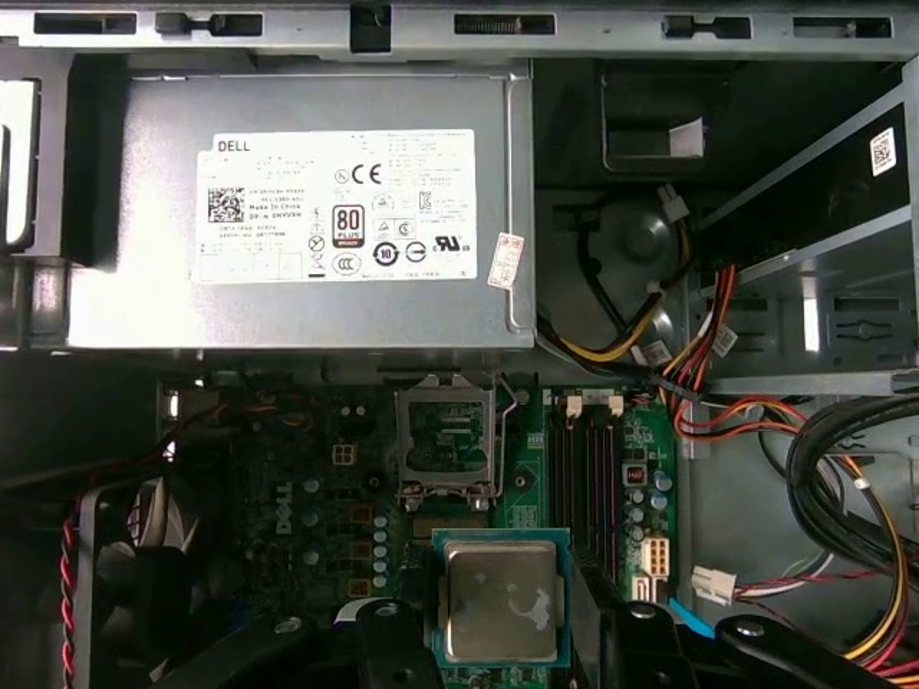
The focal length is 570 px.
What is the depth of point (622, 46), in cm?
15.2
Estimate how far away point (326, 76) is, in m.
0.159
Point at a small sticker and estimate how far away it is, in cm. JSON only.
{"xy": [509, 250], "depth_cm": 15.7}
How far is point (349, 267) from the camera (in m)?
0.156
